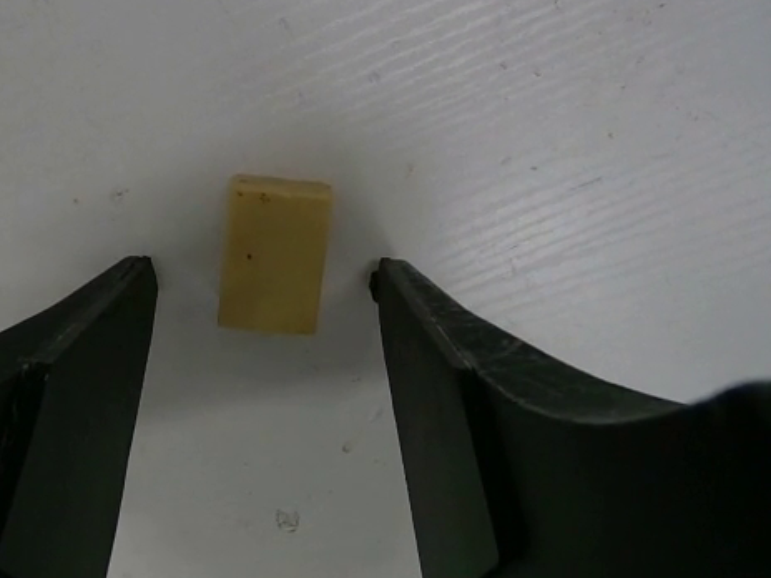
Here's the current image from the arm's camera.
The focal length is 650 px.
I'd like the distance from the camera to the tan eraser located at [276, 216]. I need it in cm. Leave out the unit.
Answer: 13.6
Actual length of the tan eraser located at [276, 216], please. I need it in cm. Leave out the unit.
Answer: 3.4
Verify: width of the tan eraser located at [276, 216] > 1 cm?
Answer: Yes
